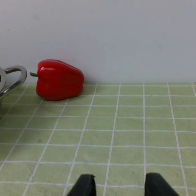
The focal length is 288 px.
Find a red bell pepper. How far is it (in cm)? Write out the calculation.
Position in the image: (60, 79)
Edges: (37, 79), (83, 82)
Span in pixels = √((83 - 37)² + (82 - 79)²) = 46 px
Physical span ≈ 8.4 cm
Distance from the camera = focal length × physical span / span in pixels = 288 × 8.4 / 46 = 52.6 cm
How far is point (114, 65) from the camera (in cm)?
55.6
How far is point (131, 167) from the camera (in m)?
0.339
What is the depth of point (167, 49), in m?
0.524
